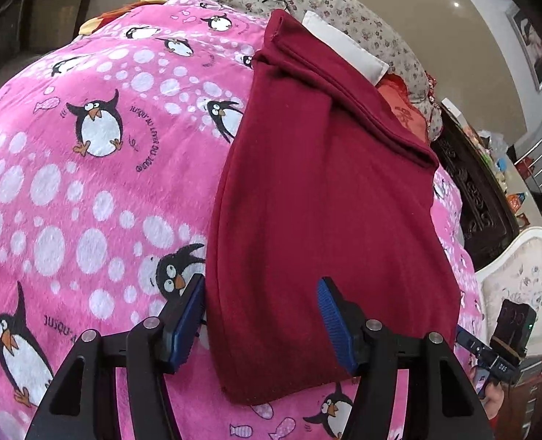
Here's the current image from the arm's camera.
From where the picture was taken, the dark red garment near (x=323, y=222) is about 172 millimeters away.
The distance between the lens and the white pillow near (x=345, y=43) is 641 millimeters.
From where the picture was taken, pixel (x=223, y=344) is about 96 millimeters away.
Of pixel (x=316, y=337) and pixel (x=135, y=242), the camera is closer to pixel (x=135, y=242).
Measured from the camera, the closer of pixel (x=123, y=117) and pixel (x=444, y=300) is pixel (x=123, y=117).
